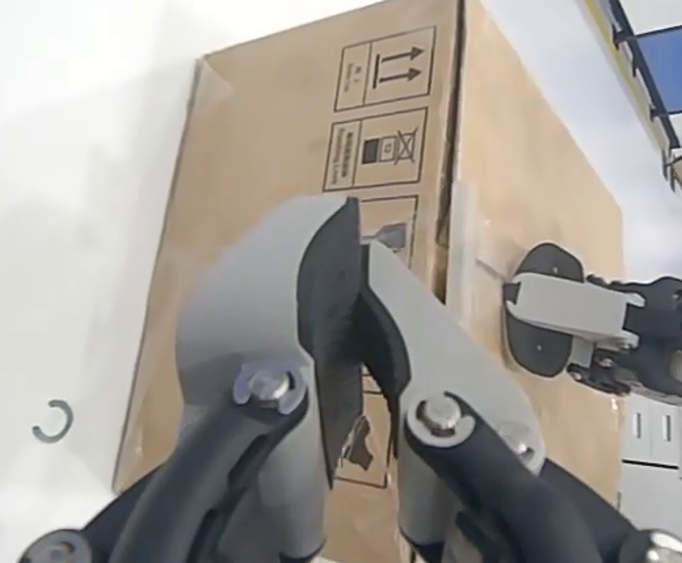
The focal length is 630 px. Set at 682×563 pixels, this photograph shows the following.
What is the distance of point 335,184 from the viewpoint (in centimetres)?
26.7

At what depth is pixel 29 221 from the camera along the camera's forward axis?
27.4 cm

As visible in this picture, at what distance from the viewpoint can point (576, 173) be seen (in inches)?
14.49

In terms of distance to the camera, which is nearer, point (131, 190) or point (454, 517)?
point (454, 517)

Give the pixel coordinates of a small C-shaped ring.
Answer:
(57,419)

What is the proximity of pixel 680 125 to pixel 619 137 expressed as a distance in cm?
148.6

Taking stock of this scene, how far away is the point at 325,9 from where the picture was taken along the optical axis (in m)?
0.447

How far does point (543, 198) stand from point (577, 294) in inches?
2.96

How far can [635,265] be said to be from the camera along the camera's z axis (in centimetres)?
440.1

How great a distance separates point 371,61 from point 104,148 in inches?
5.39

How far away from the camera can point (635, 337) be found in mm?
257

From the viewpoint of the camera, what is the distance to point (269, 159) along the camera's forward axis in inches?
11.55

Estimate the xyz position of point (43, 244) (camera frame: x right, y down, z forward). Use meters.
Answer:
(-0.132, -0.016, 0.279)

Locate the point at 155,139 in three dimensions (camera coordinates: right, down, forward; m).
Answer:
(-0.097, -0.074, 0.326)

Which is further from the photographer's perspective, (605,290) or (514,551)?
(605,290)

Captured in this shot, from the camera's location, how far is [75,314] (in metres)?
0.292

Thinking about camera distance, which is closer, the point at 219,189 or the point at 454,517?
the point at 454,517

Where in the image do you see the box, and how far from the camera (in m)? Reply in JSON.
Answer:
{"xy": [404, 169], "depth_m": 0.249}

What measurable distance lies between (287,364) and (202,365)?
1.5 cm
